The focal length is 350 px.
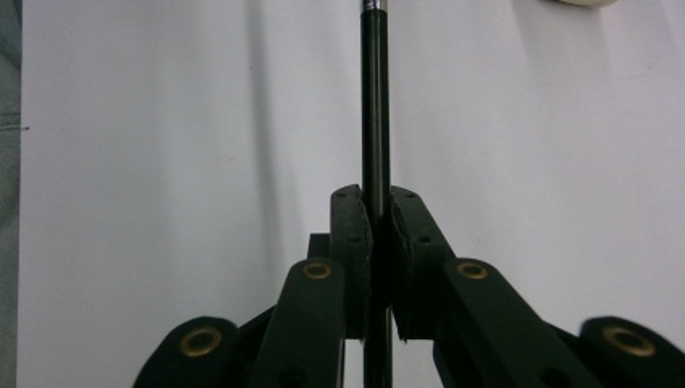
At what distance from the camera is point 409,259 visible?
0.07 meters

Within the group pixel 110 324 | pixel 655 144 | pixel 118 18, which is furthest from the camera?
pixel 655 144

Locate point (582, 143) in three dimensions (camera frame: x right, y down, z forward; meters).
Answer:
(0.160, -0.034, 0.232)

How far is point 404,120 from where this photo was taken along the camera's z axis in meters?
0.19

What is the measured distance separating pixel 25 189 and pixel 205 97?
0.240 ft

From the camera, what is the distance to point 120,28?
14.8 centimetres

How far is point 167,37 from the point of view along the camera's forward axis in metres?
0.15

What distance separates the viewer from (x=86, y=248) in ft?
0.41

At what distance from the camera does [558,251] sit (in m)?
0.20

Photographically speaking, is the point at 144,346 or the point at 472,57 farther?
the point at 472,57

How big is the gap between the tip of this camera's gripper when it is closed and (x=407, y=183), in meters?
0.07

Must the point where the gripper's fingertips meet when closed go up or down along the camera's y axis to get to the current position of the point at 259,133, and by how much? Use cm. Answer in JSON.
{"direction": "up", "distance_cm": 3.4}

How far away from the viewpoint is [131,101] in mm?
143

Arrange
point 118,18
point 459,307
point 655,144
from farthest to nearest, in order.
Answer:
point 655,144 → point 118,18 → point 459,307

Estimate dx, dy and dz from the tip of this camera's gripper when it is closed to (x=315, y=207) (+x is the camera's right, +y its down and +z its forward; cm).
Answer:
(-2.1, 0.0, 4.7)

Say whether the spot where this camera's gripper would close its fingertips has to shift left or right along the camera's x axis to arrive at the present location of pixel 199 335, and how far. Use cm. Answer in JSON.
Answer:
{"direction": "left", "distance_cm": 3.2}

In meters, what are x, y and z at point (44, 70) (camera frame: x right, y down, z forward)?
(-0.115, -0.048, 0.135)

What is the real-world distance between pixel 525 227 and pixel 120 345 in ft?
0.66

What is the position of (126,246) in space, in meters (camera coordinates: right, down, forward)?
(-0.080, 0.020, 0.130)

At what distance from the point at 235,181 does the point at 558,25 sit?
0.26 metres

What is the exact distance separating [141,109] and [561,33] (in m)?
0.28

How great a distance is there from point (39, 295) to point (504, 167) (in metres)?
0.22

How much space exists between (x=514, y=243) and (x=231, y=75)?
17.0 centimetres

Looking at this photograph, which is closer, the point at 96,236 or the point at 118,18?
the point at 96,236

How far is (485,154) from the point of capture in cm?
20.1

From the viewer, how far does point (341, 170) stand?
0.549 ft

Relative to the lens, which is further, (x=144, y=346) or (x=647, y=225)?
(x=647, y=225)
